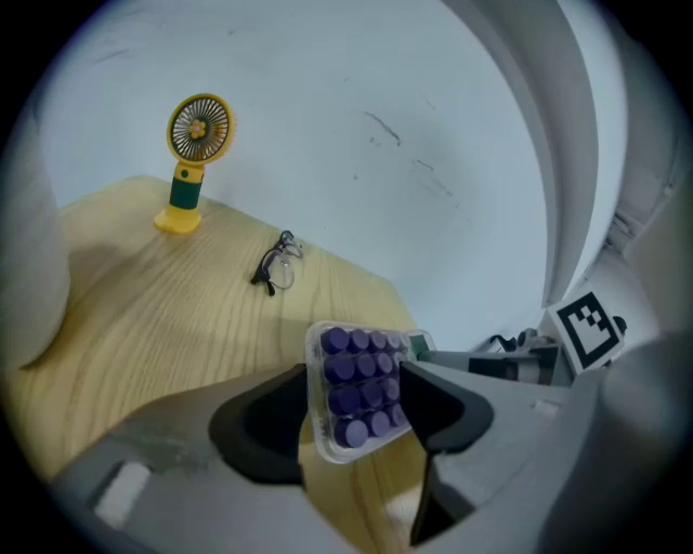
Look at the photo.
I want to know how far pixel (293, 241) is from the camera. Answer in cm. 25.9 cm
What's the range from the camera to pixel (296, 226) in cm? 27.8 cm
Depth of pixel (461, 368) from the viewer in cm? 9.8 cm
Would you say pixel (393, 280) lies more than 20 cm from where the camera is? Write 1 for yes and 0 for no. 1
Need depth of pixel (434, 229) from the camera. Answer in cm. 34.2 cm
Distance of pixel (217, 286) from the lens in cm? 12.5 cm
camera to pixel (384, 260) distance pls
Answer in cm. 36.4 cm
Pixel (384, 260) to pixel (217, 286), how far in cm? 31.6 cm
